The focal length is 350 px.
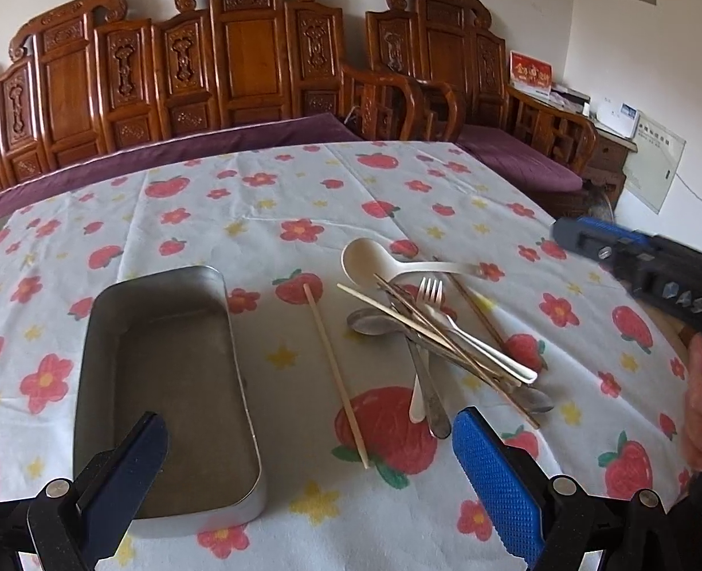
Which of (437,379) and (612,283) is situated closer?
(437,379)

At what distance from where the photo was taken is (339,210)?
47.9 centimetres

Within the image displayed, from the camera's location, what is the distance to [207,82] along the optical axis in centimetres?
102.8

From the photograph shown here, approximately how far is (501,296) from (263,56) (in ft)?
3.862

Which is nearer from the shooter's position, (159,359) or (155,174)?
(159,359)

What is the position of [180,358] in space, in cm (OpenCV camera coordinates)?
(-14.5, 6.1, 27.3)

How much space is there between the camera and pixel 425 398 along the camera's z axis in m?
0.261

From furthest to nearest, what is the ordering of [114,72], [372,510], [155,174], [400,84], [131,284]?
1. [114,72]
2. [400,84]
3. [155,174]
4. [131,284]
5. [372,510]

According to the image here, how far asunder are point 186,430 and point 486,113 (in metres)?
1.669

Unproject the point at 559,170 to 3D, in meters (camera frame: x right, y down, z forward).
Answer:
(0.754, -0.418, 1.058)

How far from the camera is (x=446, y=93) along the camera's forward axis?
2.696 feet

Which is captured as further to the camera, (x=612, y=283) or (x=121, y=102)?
(x=121, y=102)

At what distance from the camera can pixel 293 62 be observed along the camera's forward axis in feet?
3.592

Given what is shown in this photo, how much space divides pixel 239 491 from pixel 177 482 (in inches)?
1.79

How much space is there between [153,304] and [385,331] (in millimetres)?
215

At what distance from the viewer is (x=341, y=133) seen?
3.492 ft

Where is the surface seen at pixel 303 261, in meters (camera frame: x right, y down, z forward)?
(-0.052, -0.026, 0.388)

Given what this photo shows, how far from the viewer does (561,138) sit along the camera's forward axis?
1.166 m

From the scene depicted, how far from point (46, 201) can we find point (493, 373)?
2.645 feet

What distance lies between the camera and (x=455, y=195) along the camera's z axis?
1.830 ft

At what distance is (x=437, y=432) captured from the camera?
24.2cm

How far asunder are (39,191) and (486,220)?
1.257 metres

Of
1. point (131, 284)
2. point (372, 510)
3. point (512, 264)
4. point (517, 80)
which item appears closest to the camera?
point (372, 510)
